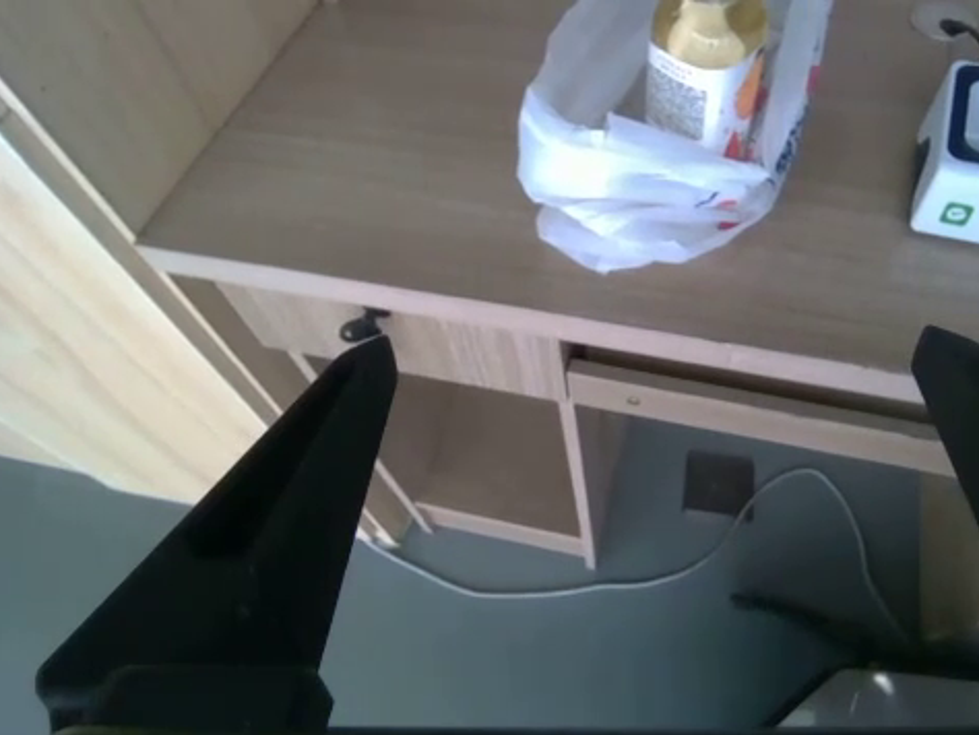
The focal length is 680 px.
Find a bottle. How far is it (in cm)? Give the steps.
Position in the image: (709, 32)
Opposite edges: (647, 64), (759, 81)
Span in pixels = √((759 − 647)² + (81 − 64)²) = 113 px
Real span ≈ 7.0 cm
Distance = focal length × real span ÷ span in pixels = 680 × 7.0 ÷ 113 = 42.1 cm
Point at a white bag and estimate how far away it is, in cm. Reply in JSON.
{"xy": [645, 197], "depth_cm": 43.3}
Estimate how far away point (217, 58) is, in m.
0.554
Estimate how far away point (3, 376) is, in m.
0.783
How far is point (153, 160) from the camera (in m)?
0.511
